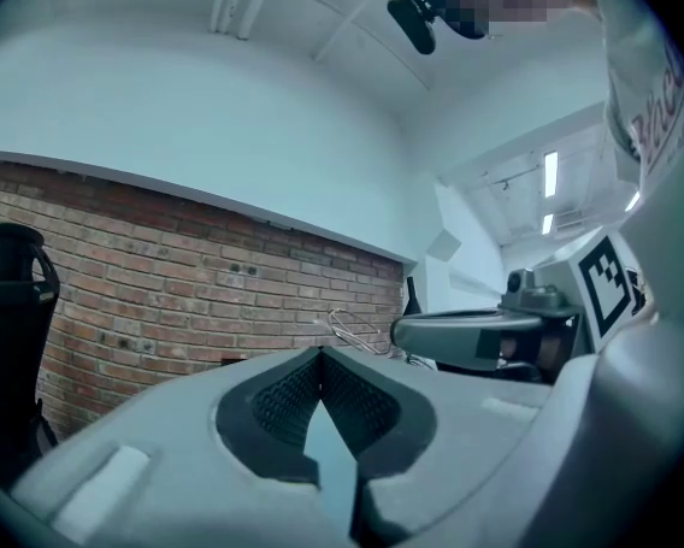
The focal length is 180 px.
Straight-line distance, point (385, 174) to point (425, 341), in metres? 1.356 m
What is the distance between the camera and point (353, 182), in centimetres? 96.6 cm
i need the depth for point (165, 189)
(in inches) 17.6 in
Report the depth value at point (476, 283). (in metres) 2.423 m
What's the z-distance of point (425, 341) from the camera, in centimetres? 11.2 cm
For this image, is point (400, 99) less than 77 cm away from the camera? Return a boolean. false
